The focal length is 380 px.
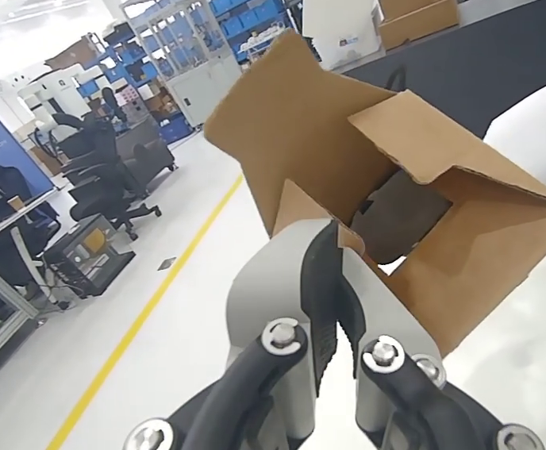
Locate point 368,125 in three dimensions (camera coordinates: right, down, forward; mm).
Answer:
(36, -37, 141)

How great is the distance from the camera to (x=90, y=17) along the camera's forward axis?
730.1 cm

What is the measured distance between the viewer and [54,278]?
119.92 inches

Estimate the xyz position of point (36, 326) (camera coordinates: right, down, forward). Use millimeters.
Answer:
(-1761, 759, 3001)

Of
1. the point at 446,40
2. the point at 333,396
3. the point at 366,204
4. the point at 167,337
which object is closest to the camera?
the point at 366,204

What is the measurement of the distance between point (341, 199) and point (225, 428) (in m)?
0.119

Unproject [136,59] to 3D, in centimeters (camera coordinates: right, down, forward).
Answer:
(-220.5, -268.5, 668.1)

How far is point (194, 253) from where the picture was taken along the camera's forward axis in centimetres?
276.4

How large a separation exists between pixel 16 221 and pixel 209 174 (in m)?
1.776

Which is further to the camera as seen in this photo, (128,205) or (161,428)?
(128,205)

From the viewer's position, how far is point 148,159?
15.080 feet

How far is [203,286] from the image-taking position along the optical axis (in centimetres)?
231.8

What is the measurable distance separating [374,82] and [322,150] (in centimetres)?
102.2

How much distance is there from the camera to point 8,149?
6.984 m

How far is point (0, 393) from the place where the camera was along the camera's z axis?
7.969 ft

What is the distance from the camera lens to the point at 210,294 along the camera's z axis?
2.211m

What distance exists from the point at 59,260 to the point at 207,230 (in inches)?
40.29

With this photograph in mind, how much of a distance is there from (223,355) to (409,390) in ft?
5.798

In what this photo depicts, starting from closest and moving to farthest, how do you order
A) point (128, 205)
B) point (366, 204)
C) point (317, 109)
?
1. point (317, 109)
2. point (366, 204)
3. point (128, 205)

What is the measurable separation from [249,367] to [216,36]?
7143mm

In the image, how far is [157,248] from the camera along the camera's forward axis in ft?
10.325

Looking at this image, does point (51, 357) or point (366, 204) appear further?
point (51, 357)
